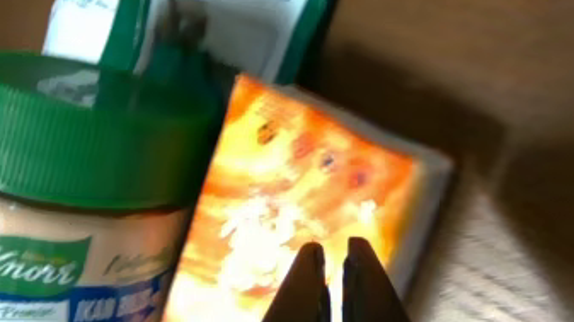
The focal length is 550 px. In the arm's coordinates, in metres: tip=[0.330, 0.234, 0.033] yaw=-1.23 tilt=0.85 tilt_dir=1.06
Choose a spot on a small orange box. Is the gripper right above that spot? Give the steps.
Small orange box: at (298, 217)
Spot straight below the gripper: (435, 263)
Error right in the picture ≈ -0.017 m
Error up in the picture ≈ 0.011 m
Picture right, in the arm's axes = (cos(yaw), sin(yaw)) = (cos(-1.23), sin(-1.23)) = (0.334, -0.942)
Picture up, in the arm's axes = (-sin(yaw), cos(yaw)) = (0.942, 0.334)
Move = error right × picture right + error up × picture up = -0.017 × (0.334, -0.942) + 0.011 × (0.942, 0.334) = (0.005, 0.020) m
New position = tip + move = (0.330, 0.234) + (0.005, 0.020) = (0.335, 0.254) m
Distance to move = √(0.005² + 0.020²) = 0.021 m
Lined up (within 0.02 m)? 0.021 ≥ 0.02, so no
